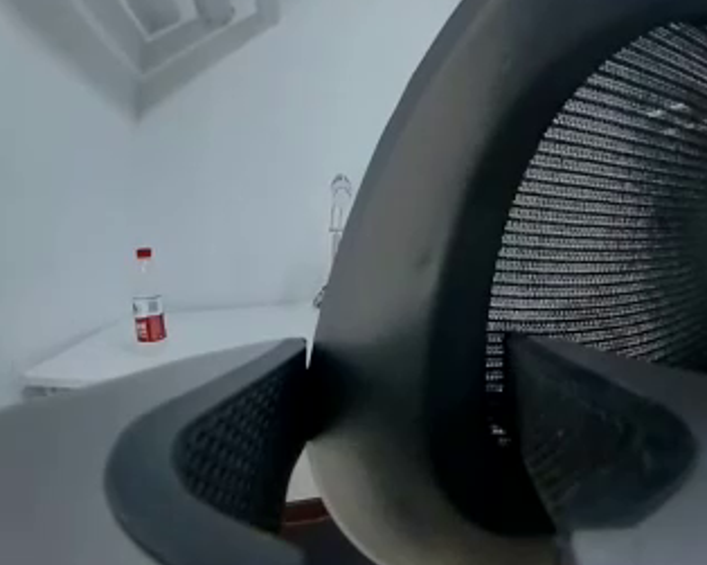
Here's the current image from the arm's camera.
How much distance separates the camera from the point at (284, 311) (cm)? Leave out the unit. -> 113.5
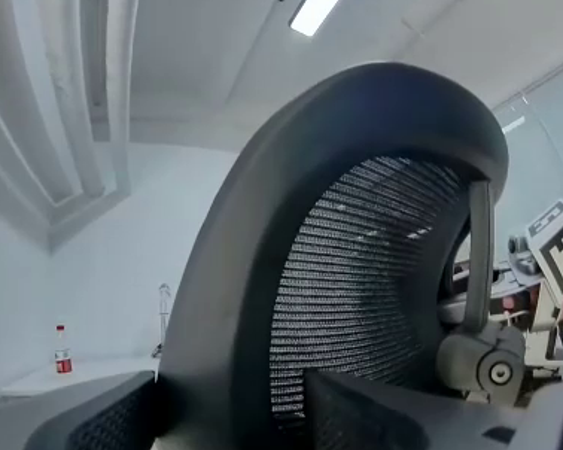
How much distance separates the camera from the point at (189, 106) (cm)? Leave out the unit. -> 214.5
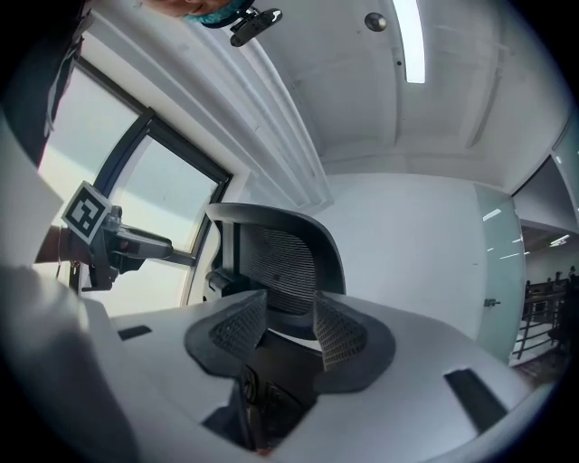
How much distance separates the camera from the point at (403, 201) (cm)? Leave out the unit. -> 134.9
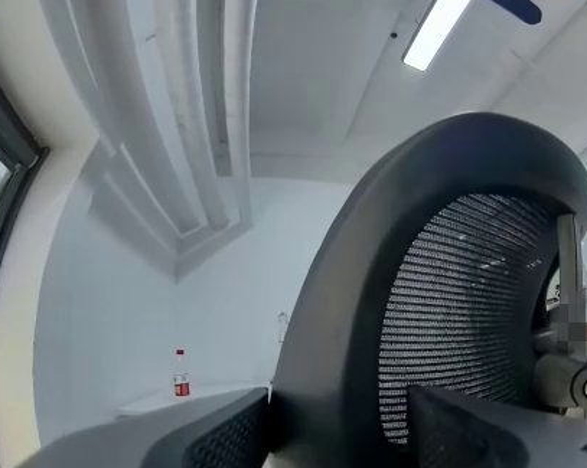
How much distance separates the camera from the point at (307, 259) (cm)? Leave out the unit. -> 161.2
